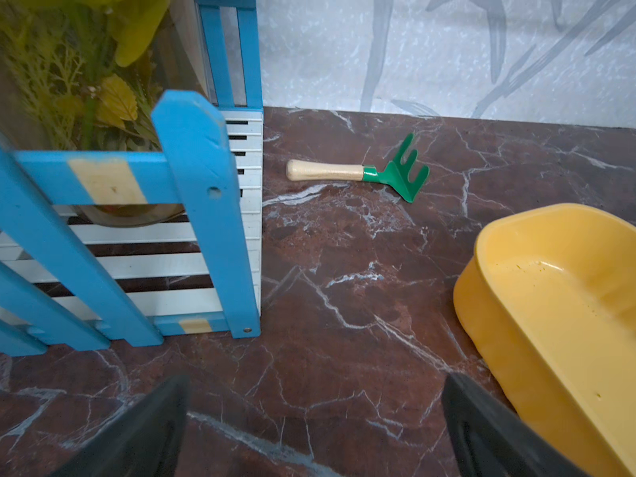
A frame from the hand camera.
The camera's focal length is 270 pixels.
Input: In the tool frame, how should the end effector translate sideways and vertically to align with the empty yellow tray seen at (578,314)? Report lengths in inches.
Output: 9.2 inches right and 3.0 inches down
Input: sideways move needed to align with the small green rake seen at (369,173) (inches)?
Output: 2.5 inches right
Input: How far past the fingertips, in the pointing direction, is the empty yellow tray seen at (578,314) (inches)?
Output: 4.7 inches
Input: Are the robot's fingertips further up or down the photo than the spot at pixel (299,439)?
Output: up
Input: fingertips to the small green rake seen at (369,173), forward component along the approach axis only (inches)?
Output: 9.8 inches
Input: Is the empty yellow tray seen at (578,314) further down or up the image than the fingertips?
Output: up
